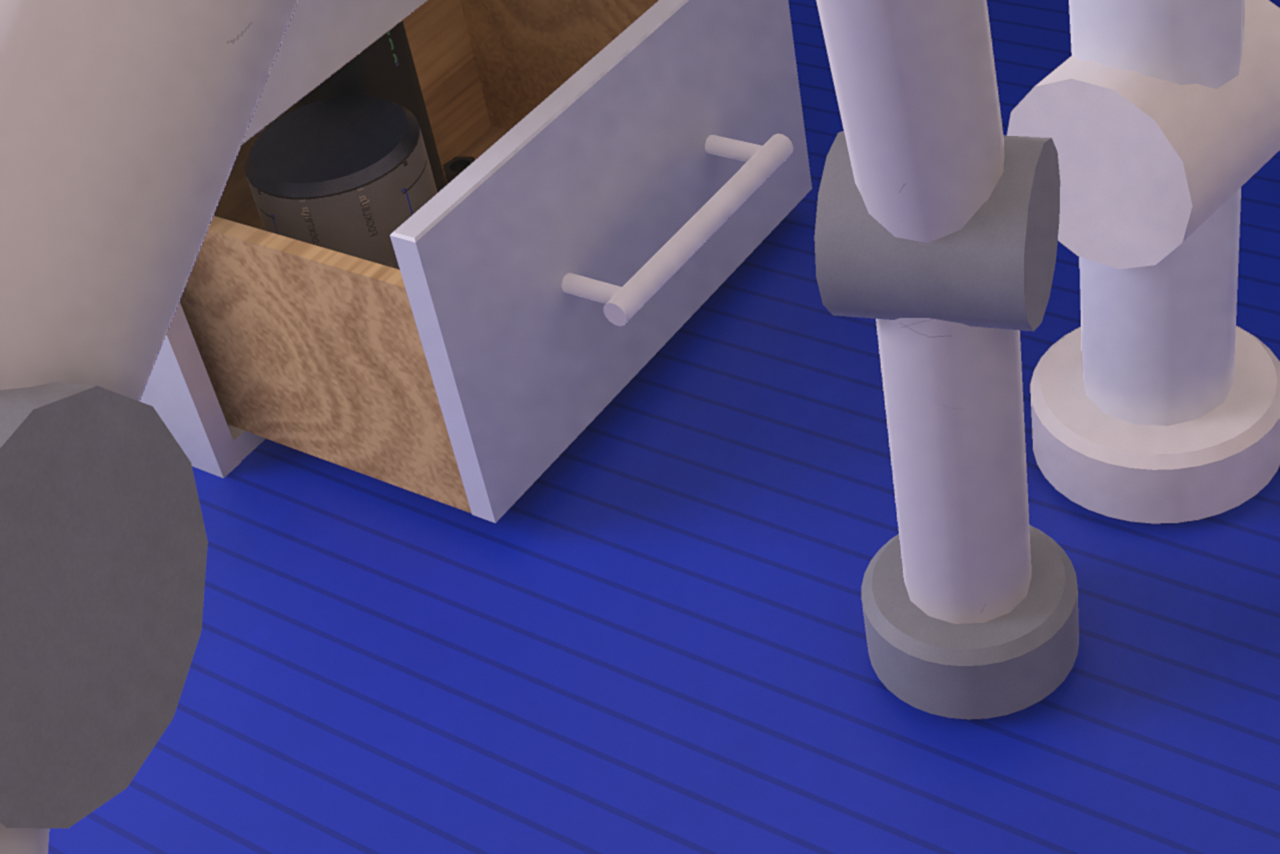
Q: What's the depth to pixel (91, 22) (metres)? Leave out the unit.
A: 0.254
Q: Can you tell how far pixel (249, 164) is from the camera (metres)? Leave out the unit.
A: 0.814
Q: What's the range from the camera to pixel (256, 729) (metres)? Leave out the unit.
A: 0.741
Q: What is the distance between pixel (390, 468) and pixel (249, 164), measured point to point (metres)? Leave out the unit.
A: 0.137
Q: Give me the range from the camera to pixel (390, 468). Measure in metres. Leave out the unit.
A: 0.811
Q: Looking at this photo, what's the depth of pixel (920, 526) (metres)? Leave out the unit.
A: 0.655
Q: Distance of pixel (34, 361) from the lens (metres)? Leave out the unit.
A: 0.251
